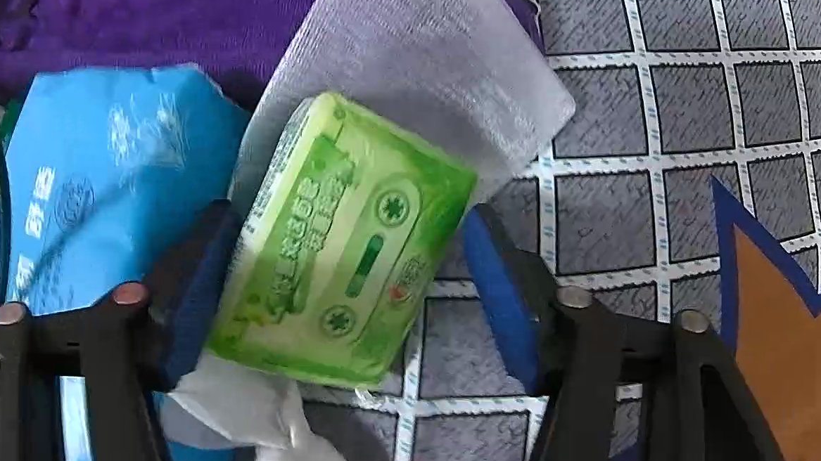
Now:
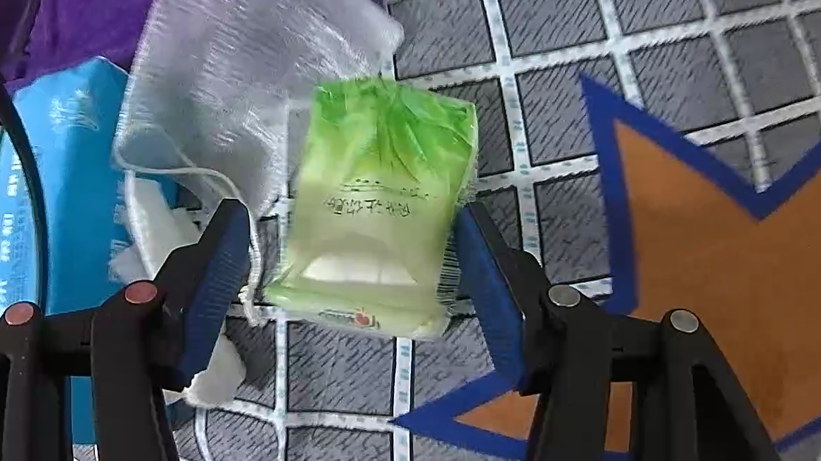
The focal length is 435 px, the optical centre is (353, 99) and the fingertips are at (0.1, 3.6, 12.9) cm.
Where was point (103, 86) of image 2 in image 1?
[195, 108]
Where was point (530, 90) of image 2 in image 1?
[673, 188]
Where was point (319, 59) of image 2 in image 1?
[480, 121]
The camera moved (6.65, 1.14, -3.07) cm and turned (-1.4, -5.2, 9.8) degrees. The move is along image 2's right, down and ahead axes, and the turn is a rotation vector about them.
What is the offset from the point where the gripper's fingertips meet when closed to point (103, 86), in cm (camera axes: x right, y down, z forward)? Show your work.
Match in image 1: (195, 108)
Lens distortion: too large to triangulate
Estimated depth ≈ 15.1 cm
Right of the camera ≈ -9.9 cm
Down from the camera ≈ -0.5 cm
Offset = (right, down, depth) - fingertips = (-9.9, -0.5, 15.1) - (0.1, 3.6, 12.9) = (-10.0, -4.1, 2.2) cm
Between the fingers? no
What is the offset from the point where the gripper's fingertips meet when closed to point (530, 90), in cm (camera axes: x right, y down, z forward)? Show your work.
Match in image 1: (673, 188)
Lens distortion: too large to triangulate
Estimated depth ≈ 14.0 cm
Right of the camera ≈ 6.1 cm
Down from the camera ≈ -0.3 cm
Offset = (right, down, depth) - fingertips = (6.1, -0.3, 14.0) - (0.1, 3.6, 12.9) = (6.0, -3.9, 1.1) cm
Between the fingers? no
